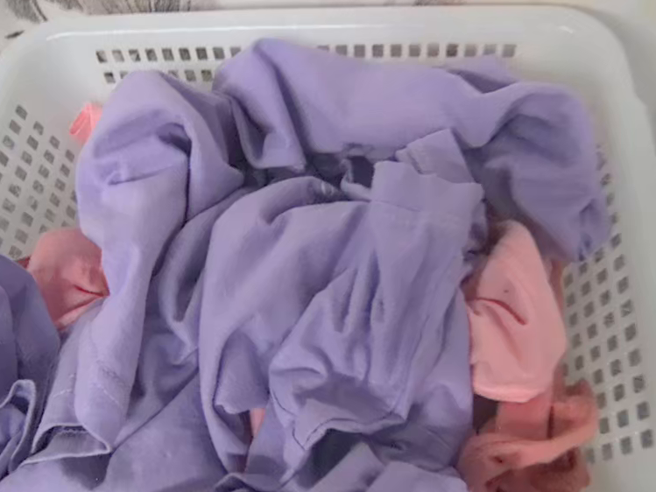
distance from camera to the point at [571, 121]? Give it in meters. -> 0.267 m
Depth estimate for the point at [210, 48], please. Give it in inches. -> 14.0 in
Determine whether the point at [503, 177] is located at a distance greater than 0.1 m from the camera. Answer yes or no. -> Yes
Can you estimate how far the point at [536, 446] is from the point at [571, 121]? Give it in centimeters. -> 13.2 cm
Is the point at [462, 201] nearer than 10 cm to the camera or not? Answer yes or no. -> No
